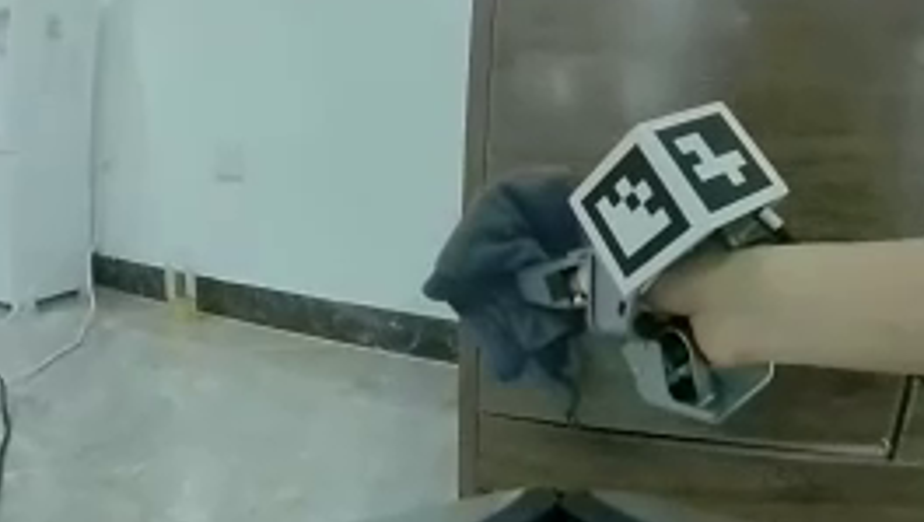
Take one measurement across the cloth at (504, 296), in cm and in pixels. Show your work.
True size ≈ 14.9 cm
Endpoints: (504, 180), (504, 380)
Size in the image = 380 - 180 = 200 px
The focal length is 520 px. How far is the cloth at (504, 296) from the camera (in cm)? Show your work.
Depth = focal length * true size / size in the image = 520 * 14.9 / 200 = 38.7 cm
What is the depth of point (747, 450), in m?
0.401
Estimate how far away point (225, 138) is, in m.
1.064
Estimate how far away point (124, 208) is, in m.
1.157
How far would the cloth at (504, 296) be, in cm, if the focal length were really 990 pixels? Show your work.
Depth = focal length * true size / size in the image = 990 * 14.9 / 200 = 73.8 cm
